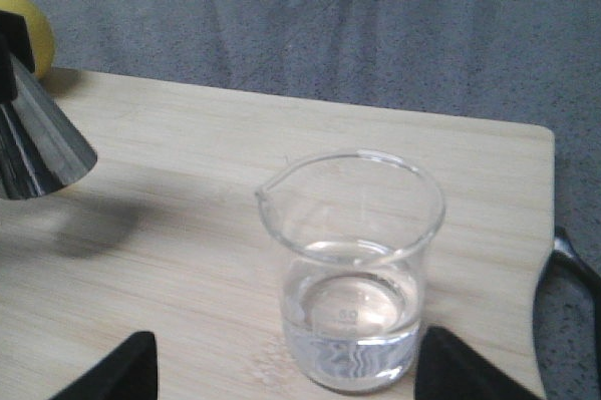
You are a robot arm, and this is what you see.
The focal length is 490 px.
1. The yellow lemon at [42, 39] doesn't move. Which way, right or left, does the pouring lip at [398, 256] need to travel in the image to reach it?
Left
2. Which vertical image direction should the gripper follow to keep its distance from the yellow lemon at [42, 39]?
Down
3. Tell me whether the pouring lip at [398, 256] has to head closer to the camera or farther from the camera to reach the yellow lemon at [42, 39].
Farther
4. To place the pouring lip at [398, 256] at the yellow lemon at [42, 39], would a person move it down or up in the picture?
Up
